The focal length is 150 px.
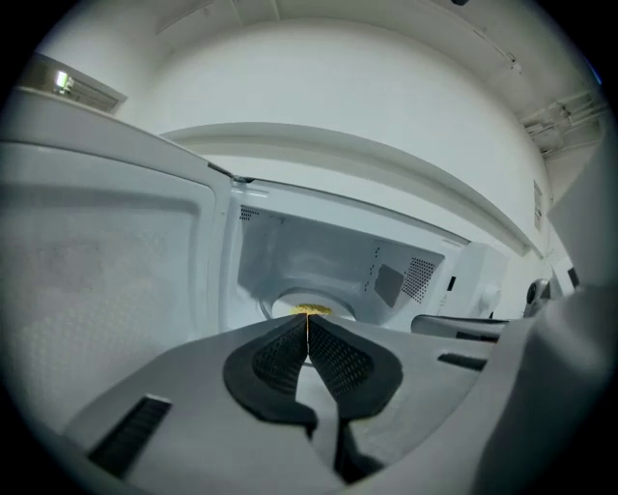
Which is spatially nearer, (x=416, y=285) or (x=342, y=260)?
(x=416, y=285)

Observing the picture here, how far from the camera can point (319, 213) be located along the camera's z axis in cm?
15.9

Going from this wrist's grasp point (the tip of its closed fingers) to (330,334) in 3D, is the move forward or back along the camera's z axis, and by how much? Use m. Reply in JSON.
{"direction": "back", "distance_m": 0.029}

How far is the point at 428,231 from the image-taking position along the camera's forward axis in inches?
6.02

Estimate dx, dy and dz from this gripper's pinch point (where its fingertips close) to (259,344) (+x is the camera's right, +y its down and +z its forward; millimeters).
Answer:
(-33, -2, -45)

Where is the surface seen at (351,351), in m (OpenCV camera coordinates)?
(0.023, 0.056, 0.066)

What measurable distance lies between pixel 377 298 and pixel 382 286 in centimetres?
3.3

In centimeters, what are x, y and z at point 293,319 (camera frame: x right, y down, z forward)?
(-1.1, 5.3, 9.9)

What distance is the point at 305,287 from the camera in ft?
1.298

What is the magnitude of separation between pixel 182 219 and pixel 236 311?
0.166m

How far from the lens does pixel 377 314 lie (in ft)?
0.976

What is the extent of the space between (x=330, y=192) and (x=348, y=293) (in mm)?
341

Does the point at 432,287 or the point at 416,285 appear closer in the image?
the point at 432,287

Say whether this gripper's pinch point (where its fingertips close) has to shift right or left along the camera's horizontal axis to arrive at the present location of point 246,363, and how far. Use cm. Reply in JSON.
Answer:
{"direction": "left", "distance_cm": 3.4}

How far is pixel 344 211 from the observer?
15.7 cm

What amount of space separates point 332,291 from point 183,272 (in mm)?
362

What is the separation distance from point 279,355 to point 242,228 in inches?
6.29

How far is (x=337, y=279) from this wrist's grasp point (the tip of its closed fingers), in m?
0.352

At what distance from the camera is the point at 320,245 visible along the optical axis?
432 millimetres

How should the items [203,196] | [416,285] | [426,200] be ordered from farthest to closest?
[416,285] → [426,200] → [203,196]

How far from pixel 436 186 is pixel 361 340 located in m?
0.203

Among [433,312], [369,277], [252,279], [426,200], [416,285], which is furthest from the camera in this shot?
[369,277]

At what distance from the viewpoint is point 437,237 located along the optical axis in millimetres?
153

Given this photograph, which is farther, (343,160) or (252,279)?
(252,279)

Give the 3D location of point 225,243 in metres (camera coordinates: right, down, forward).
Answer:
(-0.101, -0.003, 0.165)

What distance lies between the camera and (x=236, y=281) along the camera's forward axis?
0.656 feet

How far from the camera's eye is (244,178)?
0.517ft
